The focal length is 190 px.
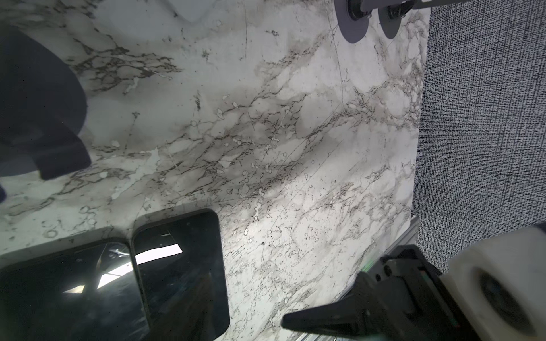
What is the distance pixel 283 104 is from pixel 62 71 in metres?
0.182

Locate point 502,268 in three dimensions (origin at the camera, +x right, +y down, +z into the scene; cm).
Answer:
(7.5, 2.9, 6.4)

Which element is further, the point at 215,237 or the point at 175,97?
the point at 215,237

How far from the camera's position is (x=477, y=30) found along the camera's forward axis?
434 mm

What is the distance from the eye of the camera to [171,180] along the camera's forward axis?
173mm

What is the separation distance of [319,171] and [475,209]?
516 mm

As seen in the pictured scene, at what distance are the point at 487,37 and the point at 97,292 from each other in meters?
0.760

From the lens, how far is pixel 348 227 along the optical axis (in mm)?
367

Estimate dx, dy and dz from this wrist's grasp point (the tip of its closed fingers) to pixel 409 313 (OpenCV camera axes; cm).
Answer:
(7.7, 2.6, 1.9)

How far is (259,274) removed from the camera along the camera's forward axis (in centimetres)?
25.1

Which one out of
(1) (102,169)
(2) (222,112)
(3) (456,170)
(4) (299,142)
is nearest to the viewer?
(1) (102,169)

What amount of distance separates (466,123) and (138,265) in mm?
701

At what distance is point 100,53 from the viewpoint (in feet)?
0.439

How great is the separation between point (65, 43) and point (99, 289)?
16.3cm

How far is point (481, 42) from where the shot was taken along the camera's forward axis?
1.422ft

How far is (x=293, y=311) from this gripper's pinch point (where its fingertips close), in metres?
0.261

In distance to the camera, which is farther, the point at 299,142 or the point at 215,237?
the point at 299,142

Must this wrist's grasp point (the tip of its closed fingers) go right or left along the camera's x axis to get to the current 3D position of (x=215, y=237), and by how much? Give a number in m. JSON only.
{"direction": "left", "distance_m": 0.066}

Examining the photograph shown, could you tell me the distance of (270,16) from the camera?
20.4cm

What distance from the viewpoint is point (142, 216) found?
6.48 inches

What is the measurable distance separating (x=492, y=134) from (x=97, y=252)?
727mm

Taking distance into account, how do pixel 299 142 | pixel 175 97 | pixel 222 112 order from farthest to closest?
pixel 299 142, pixel 222 112, pixel 175 97

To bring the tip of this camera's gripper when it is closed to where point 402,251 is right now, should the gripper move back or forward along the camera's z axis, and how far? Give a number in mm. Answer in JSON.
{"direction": "forward", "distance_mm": 51}

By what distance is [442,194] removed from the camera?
0.558 metres

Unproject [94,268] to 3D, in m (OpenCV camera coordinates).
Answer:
(-0.140, 0.066, 0.143)

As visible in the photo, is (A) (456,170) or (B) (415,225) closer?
(A) (456,170)

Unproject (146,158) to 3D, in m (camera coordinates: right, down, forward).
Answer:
(-0.112, -0.013, 0.159)
